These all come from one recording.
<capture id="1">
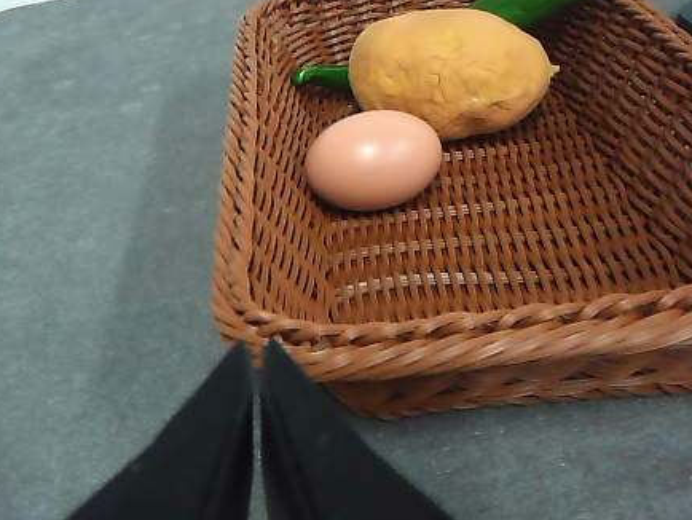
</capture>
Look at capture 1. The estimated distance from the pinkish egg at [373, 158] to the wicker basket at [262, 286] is 9 cm.
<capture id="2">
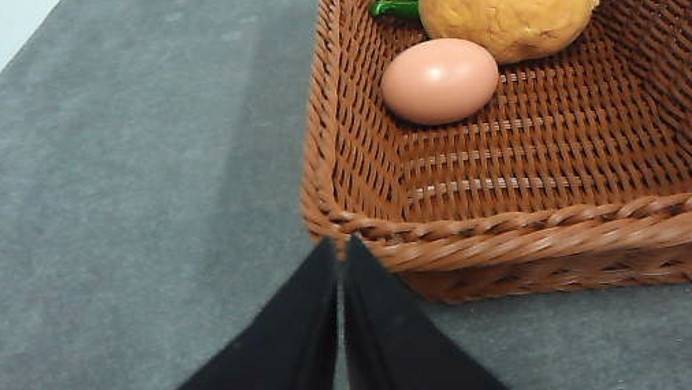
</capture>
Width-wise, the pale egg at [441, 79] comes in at 6 cm.
